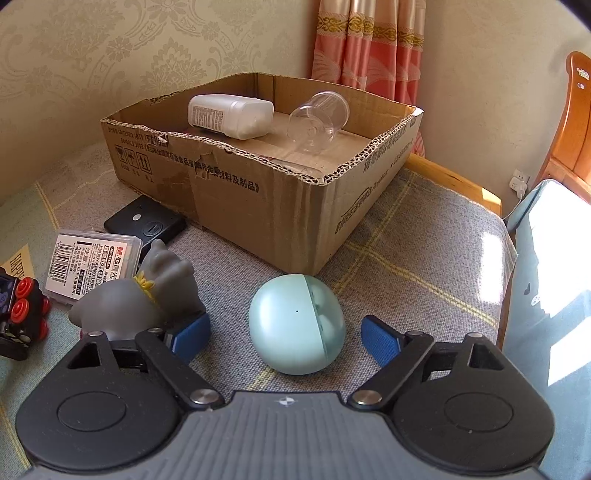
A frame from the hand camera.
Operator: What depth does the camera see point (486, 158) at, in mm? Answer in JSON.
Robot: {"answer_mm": 974}
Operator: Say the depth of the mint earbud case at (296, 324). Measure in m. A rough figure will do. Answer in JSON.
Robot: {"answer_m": 0.13}
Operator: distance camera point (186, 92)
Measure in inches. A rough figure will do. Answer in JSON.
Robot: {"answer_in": 11}
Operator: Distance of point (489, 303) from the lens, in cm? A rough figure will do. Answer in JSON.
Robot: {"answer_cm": 17}
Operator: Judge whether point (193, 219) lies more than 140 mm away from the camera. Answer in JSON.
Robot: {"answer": true}
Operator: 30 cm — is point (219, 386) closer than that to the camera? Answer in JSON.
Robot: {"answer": true}
